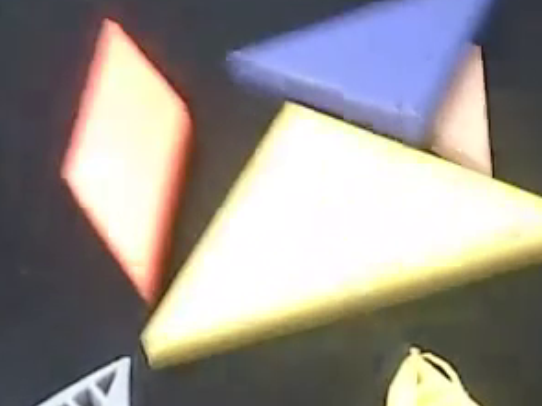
sensor-to-orange parallelogram seen at (x=125, y=153) distance: 0.211 m.
viewer distance to the small pale-orange triangle seen at (x=463, y=112): 0.215 m.
the blue triangle seen at (x=370, y=50) camera distance: 0.224 m.
